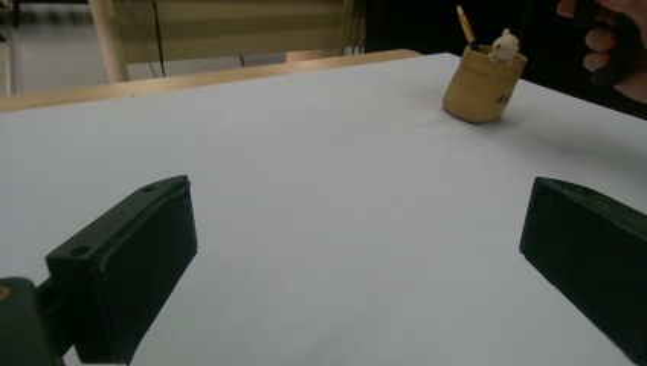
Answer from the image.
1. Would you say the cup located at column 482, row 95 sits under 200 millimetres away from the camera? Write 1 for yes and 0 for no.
0
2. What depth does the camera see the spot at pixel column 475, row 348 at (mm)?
172
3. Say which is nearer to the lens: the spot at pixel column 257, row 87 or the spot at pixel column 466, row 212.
spot at pixel column 466, row 212
